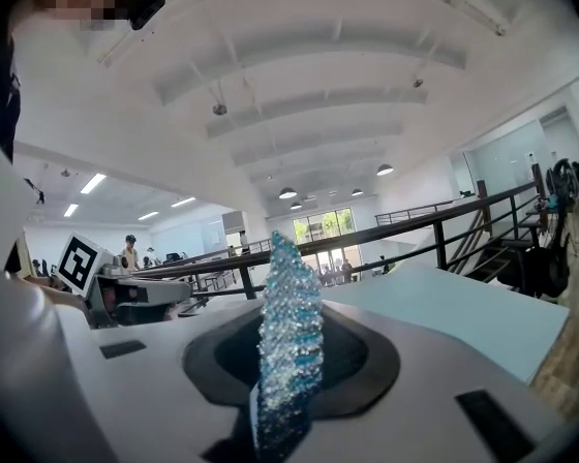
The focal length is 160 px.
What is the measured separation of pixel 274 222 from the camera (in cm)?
714.3

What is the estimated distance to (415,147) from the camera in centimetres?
356.4

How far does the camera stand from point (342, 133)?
3.984m

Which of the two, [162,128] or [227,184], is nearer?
[162,128]

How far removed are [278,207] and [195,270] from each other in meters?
6.207

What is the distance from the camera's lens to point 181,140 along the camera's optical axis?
2446 mm

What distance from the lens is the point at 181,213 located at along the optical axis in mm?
5290

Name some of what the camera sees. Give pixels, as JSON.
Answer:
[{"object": "glittery blue-and-silver scrubber", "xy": [292, 323]}]

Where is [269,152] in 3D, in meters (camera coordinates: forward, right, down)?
(4.255, -0.606, -2.330)

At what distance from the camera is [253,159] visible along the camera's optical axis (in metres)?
4.342

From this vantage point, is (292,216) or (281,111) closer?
(281,111)

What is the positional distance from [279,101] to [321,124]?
1368 mm

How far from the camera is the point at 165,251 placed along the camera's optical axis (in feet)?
16.982

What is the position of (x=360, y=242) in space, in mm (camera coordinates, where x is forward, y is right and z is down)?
(959, 460, 74)

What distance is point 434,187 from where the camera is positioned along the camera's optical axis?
3.436 m

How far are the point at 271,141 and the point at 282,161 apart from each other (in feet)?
3.303

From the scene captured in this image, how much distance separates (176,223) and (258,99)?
5440 mm
